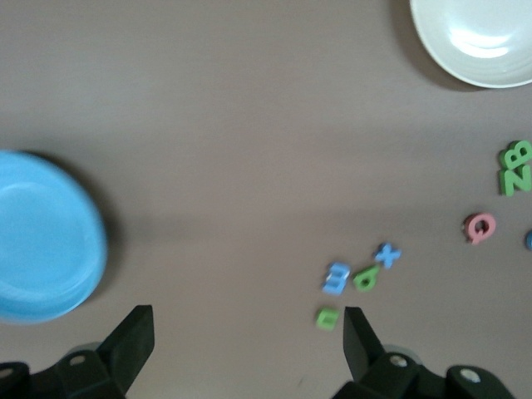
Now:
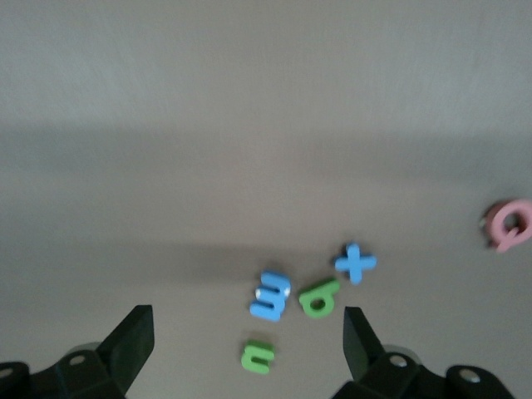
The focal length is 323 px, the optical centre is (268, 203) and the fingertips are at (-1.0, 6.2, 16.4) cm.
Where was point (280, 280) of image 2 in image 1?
[343, 268]
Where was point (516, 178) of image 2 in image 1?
[480, 200]
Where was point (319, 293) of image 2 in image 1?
[366, 275]
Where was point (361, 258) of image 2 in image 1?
[391, 252]
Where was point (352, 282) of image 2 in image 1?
[386, 267]
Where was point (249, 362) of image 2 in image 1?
[321, 322]
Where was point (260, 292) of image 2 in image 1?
[330, 276]
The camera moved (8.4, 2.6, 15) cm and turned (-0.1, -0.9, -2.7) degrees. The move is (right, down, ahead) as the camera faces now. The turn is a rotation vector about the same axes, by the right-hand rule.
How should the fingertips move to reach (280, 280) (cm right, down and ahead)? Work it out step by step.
Match in image 1: (343, 268)
Lens distortion: small
Corrected for the turn = (343, 268) rotated by (0.1, 0.9, 2.7) degrees = (345, 271)
Shift in x = 345 - 280 = 65 px
Pixels from centre = 345 - 268 = 77 px
Depth = (focal length * move right - pixels from centre * move ahead) / shift = (323 * 8.4 - 77 * 15) / 65 = (2713.2 - 1155) / 65 = 1558.2 / 65 = 24.0 cm
Right of the camera = (x - centre x) * depth / focal length = (280 - 268) * 24.0 / 323 = 0.9 cm
Down from the camera = (y - centre y) * depth / focal length = (280 - 203) * 24.0 / 323 = 5.7 cm
From the fingertips = (right, down, depth) - fingertips = (0.9, 5.7, 24.0) - (-1.0, 6.2, 16.4) = (1.9, -0.5, 7.6) cm
Between the fingers? no
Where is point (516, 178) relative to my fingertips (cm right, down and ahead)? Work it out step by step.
Match in image 1: (480, 200)
Lens distortion: small
Corrected for the turn = (480, 200) rotated by (0.1, 0.9, 2.7) degrees = (487, 210)
Shift in y = 210 - 178 = 32 px
Pixels from centre = 210 - 203 = 7 px
Depth = (focal length * move down - pixels from centre * move ahead) / shift = (323 * 2.6 - 7 * 15) / 32 = (839.8 - 105) / 32 = 734.8 / 32 = 23.0 cm
Right of the camera: about 17.9 cm
Down from the camera: about -1.8 cm
From the fingertips = (right, down, depth) - fingertips = (17.9, -1.8, 23.0) - (-1.0, 6.2, 16.4) = (18.9, -8.0, 6.6) cm
Between the fingers? no
